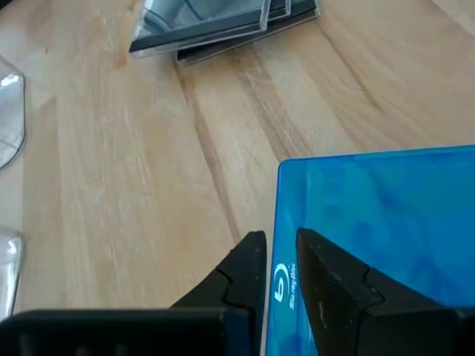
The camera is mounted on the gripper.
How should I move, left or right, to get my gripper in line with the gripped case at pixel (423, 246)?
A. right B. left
A. right

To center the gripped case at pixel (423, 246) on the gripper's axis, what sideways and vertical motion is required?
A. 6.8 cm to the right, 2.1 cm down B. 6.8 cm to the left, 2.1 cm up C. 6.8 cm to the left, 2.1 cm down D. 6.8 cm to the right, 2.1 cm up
A. 6.8 cm to the right, 2.1 cm down

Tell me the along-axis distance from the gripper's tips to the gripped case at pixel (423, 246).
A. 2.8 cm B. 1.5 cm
A. 2.8 cm

